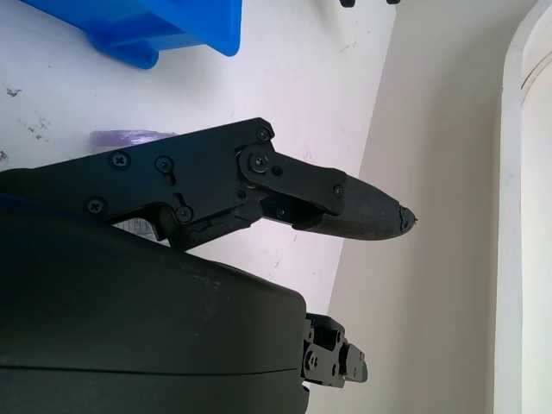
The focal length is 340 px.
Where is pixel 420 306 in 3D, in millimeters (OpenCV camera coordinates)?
(215, 154, 528)

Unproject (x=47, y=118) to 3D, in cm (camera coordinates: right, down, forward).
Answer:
(-12.0, -4.5, 17.1)

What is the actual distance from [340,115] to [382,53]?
25.9cm

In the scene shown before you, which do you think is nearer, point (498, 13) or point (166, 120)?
point (166, 120)

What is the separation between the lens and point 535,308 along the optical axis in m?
0.489

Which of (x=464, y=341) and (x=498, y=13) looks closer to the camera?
(x=464, y=341)

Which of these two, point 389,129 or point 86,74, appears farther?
point 389,129

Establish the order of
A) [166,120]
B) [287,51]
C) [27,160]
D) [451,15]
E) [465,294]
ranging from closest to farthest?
[27,160] < [166,120] < [287,51] < [465,294] < [451,15]

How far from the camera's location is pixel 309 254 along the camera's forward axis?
481mm

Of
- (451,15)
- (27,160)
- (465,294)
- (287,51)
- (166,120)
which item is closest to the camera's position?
(27,160)

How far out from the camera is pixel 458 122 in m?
0.611

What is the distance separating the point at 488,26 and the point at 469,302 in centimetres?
53.1

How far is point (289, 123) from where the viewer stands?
39.1 cm

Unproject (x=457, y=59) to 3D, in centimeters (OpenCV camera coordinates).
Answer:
(33.9, -29.0, 65.3)

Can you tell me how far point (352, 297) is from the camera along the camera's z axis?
22.13 inches

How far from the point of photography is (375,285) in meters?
0.558

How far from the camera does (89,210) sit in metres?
0.066

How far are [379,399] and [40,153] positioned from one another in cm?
53.1

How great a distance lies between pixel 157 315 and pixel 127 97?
0.186 metres

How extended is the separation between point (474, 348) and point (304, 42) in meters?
0.480

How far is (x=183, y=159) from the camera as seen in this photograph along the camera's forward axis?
3.05 inches

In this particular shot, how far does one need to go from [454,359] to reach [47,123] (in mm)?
552

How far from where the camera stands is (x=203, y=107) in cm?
26.5
